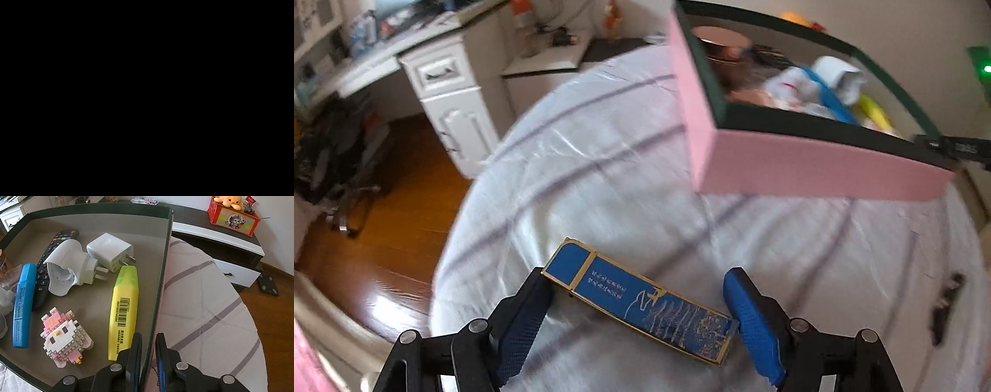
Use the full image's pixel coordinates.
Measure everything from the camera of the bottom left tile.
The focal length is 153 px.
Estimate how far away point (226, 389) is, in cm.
5.6
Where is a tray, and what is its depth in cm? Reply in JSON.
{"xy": [162, 268], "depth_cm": 12.7}
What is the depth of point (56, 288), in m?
0.157
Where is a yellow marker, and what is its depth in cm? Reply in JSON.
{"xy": [123, 312], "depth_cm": 14.1}
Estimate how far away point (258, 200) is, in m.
0.715
